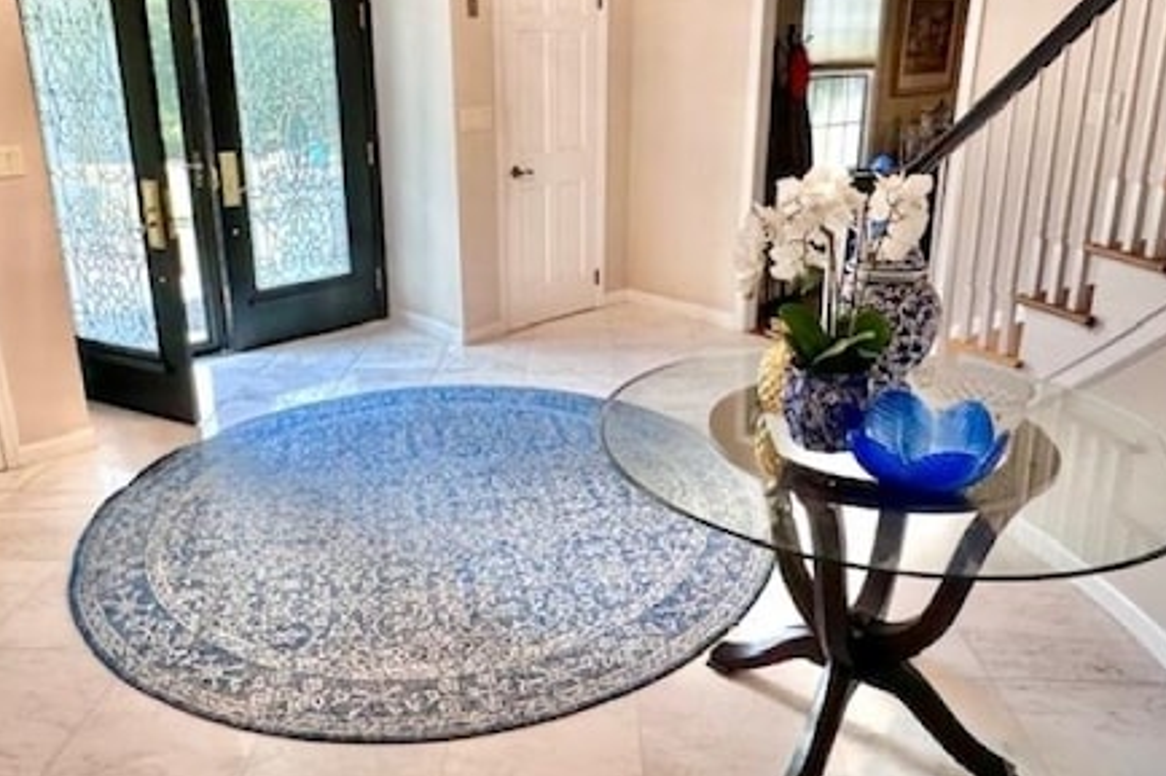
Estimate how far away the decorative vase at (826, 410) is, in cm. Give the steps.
Opposite edges: (782, 397), (869, 397)
True size ≈ 18.2 cm
Size in pixels = 869 − 782 = 87 px
Focal length ≈ 880 px
Depth = focal length × true size ÷ size in pixels = 880 × 18.2 ÷ 87 = 184.1 cm
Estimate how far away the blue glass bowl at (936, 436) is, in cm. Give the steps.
Opposite edges: (848, 440), (1008, 440)
True size ≈ 31.0 cm
Size in pixels = 1008 − 848 = 160 px
Depth = focal length × true size ÷ size in pixels = 880 × 31.0 ÷ 160 = 170.5 cm
